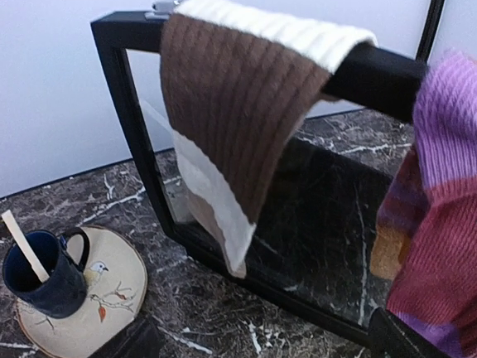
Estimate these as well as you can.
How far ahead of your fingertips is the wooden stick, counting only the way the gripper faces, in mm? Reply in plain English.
About 148 millimeters along the axis.
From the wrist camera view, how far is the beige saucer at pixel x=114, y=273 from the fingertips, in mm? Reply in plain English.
Approximately 321 millimeters.
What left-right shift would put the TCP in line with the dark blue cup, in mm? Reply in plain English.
I'd say 229 millimeters to the left.
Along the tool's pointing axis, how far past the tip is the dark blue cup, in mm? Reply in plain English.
112 millimeters or so.
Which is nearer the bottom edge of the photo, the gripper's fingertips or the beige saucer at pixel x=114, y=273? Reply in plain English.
The gripper's fingertips are nearer the bottom of the photo than the beige saucer at pixel x=114, y=273.
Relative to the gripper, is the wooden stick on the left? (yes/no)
Yes
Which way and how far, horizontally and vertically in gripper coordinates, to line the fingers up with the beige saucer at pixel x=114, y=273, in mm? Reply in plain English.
It's 195 millimeters to the left and 165 millimeters down in the gripper's frame.
